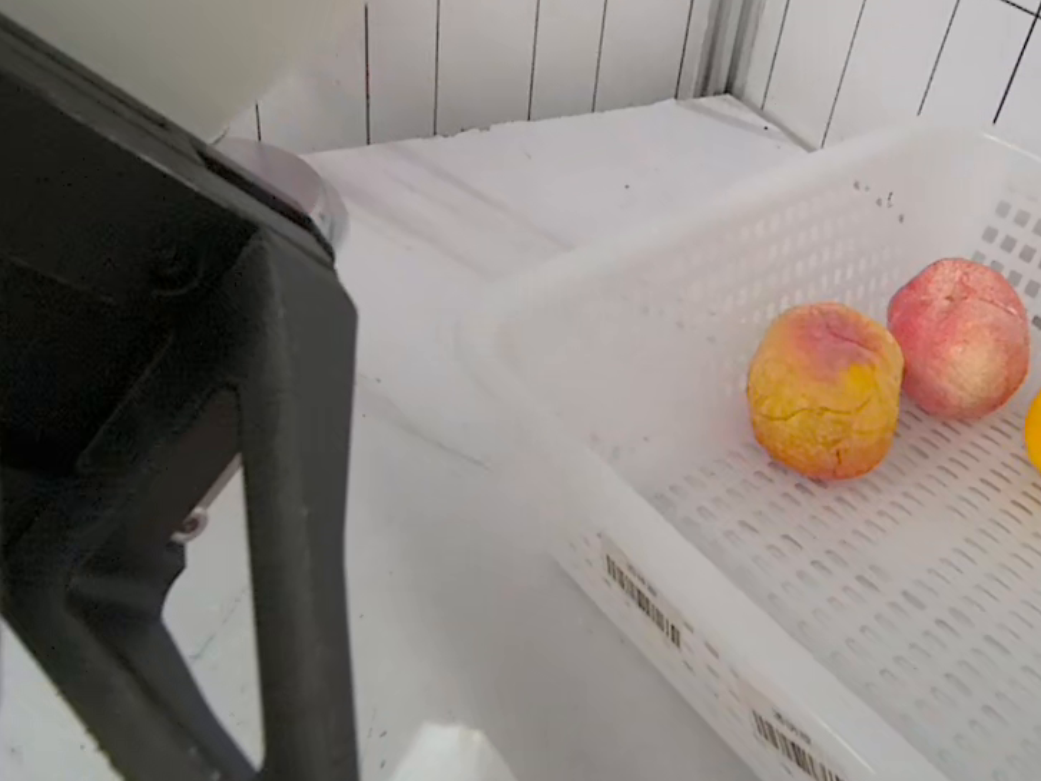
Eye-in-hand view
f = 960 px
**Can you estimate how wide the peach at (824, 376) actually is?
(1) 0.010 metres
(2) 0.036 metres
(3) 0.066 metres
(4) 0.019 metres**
(3)

